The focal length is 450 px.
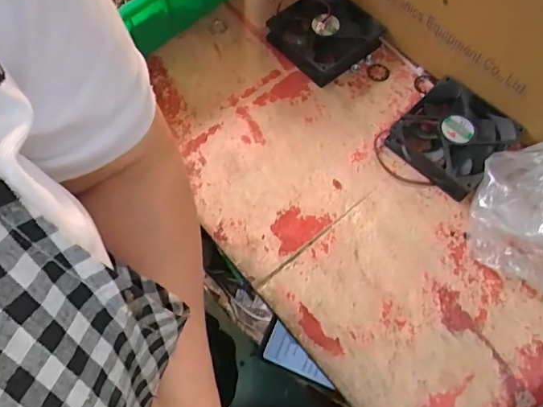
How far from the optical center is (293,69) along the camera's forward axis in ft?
1.582

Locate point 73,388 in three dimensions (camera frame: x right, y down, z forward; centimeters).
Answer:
(-6.5, 6.1, 14.9)

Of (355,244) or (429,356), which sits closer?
(429,356)

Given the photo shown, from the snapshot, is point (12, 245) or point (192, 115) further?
point (192, 115)

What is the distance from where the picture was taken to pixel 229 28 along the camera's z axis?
516 mm

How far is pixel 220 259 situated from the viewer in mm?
791

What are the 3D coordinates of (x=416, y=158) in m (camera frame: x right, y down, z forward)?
(0.135, -0.042, 0.421)

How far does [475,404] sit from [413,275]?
106mm

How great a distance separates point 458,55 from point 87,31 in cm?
37.6

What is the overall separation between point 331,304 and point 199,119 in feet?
0.733

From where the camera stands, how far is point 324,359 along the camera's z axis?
35.9 centimetres

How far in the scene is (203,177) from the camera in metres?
0.428

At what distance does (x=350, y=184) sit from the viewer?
0.422 meters

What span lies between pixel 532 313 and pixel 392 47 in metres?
0.297

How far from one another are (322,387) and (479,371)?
1.104 ft

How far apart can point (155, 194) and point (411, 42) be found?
0.348m

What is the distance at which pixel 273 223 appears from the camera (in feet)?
1.333

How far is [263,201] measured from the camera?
41.4cm

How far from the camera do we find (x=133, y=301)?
172mm

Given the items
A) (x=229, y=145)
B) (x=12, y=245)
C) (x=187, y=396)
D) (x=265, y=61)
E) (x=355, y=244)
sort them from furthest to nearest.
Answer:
(x=265, y=61), (x=229, y=145), (x=355, y=244), (x=187, y=396), (x=12, y=245)

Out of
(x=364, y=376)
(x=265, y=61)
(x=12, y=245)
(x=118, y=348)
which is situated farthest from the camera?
(x=265, y=61)

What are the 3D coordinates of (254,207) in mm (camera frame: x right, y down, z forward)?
(-15, 3, 412)
